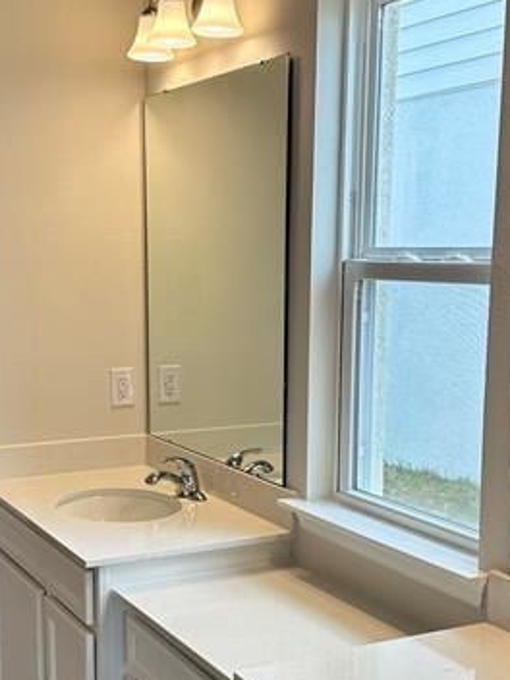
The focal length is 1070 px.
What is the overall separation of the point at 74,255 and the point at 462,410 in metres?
1.49

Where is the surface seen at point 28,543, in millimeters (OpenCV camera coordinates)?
(-606, 544, 2807)

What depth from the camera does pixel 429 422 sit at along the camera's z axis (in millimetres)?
2284

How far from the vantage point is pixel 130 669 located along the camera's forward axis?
2.34m

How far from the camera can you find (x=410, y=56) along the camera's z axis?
2347 millimetres

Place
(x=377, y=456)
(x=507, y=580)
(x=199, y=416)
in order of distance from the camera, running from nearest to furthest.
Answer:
(x=507, y=580)
(x=377, y=456)
(x=199, y=416)

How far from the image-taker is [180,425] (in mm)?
3212

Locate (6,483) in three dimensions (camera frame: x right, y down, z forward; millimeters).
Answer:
(-735, 427, 3127)

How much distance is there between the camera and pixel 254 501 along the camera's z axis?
277 cm

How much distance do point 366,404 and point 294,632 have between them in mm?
603

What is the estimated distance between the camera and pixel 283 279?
2.61 metres

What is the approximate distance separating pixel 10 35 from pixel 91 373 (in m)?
1.01

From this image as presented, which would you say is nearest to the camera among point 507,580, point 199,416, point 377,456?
point 507,580

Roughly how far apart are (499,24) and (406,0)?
13.3 inches

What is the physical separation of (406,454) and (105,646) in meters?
0.81

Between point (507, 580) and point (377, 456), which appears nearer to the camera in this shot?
point (507, 580)

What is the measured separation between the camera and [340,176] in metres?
2.51

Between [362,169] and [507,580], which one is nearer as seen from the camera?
[507,580]

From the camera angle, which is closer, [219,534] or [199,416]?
[219,534]

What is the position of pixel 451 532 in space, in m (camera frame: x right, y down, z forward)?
(0.40, 0.39, 2.18)

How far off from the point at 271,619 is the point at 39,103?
5.69 ft

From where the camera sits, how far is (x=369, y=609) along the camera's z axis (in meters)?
2.28

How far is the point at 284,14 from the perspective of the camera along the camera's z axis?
8.46ft
